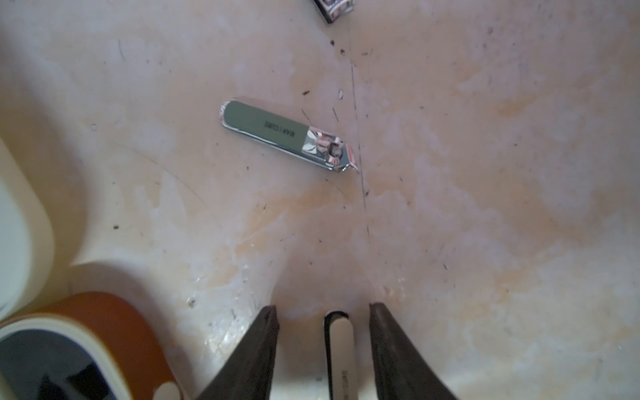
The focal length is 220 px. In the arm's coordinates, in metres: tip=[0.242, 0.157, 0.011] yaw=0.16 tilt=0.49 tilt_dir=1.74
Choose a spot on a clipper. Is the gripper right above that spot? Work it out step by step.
Clipper: at (339, 345)
Going straight down, the gripper lands at: (321, 317)
Offset right in the image: about 0.008 m
Offset up in the image: about -0.011 m
Image right, in the arm's axes = (cos(yaw), sin(yaw)) = (cos(0.16), sin(0.16)) = (0.987, 0.159)
Image up, in the arm's axes = (-sin(yaw), cos(yaw)) = (-0.159, 0.987)
Move = offset right * image right + offset up * image up = 0.008 * (0.987, 0.159) + (-0.011) * (-0.159, 0.987) = (0.010, -0.010) m
Target = tip + move = (0.242, 0.157) + (0.010, -0.010) = (0.252, 0.147) m
Distance to move = sqrt(0.010^2 + (-0.010)^2) = 0.014 m
Lined up (within 0.02 m)? 0.014 < 0.02, so yes
